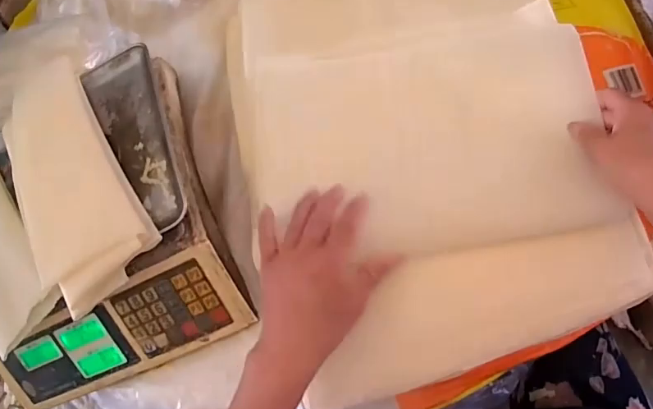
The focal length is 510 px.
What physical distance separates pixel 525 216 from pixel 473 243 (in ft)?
0.164

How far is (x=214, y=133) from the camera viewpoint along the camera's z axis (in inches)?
23.41

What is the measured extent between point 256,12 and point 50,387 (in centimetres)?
49.8

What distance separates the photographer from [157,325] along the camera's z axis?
483mm

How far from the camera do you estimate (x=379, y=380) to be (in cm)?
40.4

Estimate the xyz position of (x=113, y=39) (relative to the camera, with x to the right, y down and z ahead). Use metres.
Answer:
(-0.283, -0.202, 0.589)

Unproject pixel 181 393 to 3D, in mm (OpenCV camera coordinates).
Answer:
(-154, 193, 483)

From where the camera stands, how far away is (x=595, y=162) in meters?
0.380

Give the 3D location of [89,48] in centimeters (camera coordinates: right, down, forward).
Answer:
(-31.1, -18.7, 57.5)

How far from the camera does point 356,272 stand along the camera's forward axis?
1.296ft

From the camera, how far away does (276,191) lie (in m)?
0.474

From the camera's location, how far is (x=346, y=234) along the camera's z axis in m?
0.400

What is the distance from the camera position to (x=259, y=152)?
49.7 cm

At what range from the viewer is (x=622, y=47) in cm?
49.2
